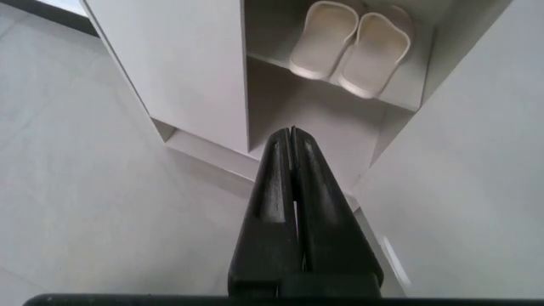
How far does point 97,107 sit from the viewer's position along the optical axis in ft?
2.818

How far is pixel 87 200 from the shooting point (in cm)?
70.0

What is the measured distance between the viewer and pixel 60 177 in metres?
0.735

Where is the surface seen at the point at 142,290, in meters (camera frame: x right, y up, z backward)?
(-0.287, -0.308, -0.614)

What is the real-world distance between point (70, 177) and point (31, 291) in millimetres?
273

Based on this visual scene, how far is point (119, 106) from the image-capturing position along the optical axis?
0.855m

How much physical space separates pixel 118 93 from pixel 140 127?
0.145 m

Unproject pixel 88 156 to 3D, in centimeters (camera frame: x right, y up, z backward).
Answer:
(-50.8, -1.2, -76.9)

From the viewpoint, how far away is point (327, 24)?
47.7 centimetres

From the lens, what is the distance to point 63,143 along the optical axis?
2.603 ft

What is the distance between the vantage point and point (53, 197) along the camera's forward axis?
2.304 ft

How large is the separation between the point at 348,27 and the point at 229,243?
0.518m

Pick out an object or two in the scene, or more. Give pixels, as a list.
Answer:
- white slippers [372, 58]

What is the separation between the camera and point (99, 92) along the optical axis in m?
0.865
